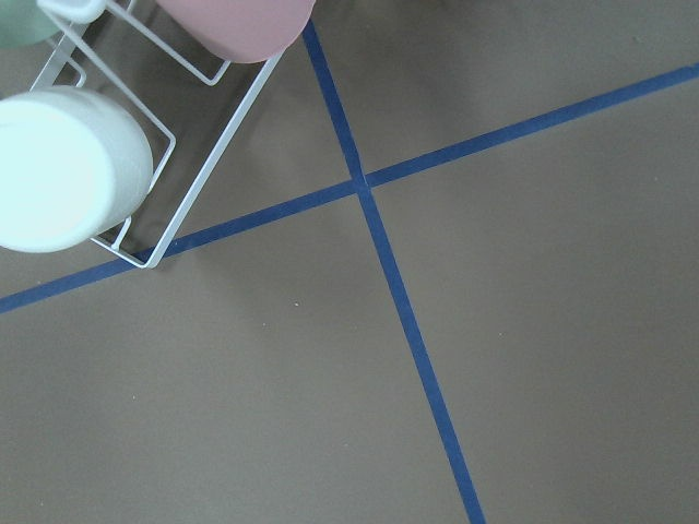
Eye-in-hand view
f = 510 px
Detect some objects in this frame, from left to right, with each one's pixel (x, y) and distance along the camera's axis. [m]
light green cup: [22, 22], 0.253 m
white cup: [74, 164], 0.189 m
pink cup: [237, 31], 0.258 m

